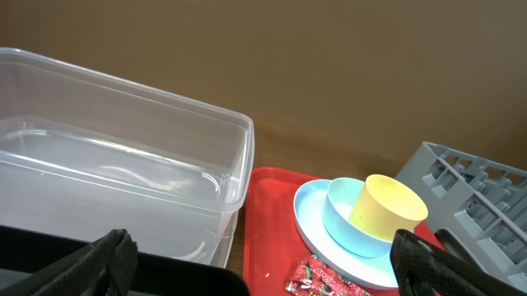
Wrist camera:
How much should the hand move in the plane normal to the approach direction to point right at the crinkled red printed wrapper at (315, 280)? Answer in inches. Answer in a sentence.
To line the gripper up with the crinkled red printed wrapper at (315, 280) in its own frame, it should move 2.2 in right and 7.2 in down.
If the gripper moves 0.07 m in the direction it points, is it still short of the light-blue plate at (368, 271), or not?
yes
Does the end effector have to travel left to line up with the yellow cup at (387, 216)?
no
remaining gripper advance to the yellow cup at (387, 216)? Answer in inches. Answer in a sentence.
In the pointing direction, the distance still to close between the jaws and the yellow cup at (387, 216) is 6.3 in.
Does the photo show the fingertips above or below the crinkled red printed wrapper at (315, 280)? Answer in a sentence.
In the photo, the fingertips are above the crinkled red printed wrapper at (315, 280).
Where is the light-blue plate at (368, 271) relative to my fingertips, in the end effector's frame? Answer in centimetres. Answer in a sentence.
Measured from the fingertips in the gripper frame, the light-blue plate at (368, 271) lies 12.6 cm right, 20.0 cm down and 15.0 cm forward.
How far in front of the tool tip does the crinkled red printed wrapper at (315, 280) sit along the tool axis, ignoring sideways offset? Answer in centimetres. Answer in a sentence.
Counting only the direction the gripper points, the crinkled red printed wrapper at (315, 280) is ahead of the jaw tips by 12.4 cm.
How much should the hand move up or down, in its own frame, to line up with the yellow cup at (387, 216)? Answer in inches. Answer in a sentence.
The gripper's vertical error to the yellow cup at (387, 216), expressed in its own frame, is 4.9 in down.
